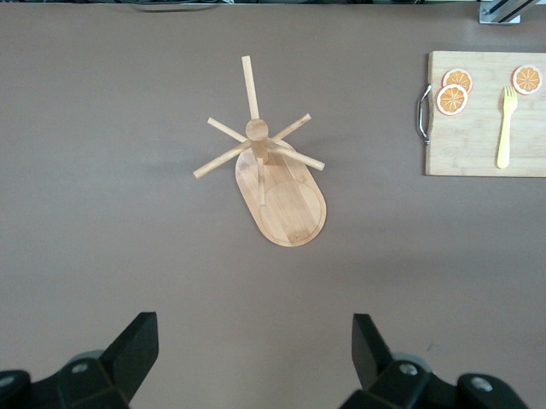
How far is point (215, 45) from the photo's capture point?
2.063 feet

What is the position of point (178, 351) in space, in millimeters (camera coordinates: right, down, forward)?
(-192, 285, 653)

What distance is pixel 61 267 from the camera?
63.7 centimetres

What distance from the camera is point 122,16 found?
0.620 m

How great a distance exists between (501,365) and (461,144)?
1.519 ft

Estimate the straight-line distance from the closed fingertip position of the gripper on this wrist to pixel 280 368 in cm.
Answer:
56.2

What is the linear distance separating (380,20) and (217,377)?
77.3 cm

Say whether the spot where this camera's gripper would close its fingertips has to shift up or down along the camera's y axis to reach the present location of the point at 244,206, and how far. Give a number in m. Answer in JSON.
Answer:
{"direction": "up", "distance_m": 0.065}

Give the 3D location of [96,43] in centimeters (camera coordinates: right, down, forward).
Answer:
(-33.8, -31.1, 62.0)

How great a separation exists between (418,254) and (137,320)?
627 mm

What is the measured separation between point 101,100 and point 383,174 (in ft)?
1.847

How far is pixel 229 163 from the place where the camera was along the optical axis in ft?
2.098

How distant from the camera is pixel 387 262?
2.162 feet

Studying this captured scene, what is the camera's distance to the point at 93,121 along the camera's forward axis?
62.7 cm

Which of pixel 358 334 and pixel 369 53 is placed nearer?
pixel 358 334

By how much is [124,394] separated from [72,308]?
0.636 m

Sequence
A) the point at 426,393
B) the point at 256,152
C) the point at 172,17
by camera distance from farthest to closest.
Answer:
the point at 172,17, the point at 256,152, the point at 426,393

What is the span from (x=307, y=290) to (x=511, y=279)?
0.419 meters

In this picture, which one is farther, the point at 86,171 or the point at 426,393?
the point at 86,171

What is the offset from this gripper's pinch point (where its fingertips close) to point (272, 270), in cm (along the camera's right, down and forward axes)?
(0.4, 6.1, 48.7)

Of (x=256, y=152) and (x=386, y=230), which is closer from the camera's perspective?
(x=256, y=152)

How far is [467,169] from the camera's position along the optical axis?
64.0 cm

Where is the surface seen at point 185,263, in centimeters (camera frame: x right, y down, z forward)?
(-17.6, 10.9, 64.5)

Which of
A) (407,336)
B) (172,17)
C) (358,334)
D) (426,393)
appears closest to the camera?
(426,393)

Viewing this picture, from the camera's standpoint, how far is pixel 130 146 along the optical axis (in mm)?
631

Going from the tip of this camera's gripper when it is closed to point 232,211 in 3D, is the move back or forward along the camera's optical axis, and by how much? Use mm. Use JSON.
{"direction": "forward", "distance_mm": 480}

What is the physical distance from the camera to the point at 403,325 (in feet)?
2.184
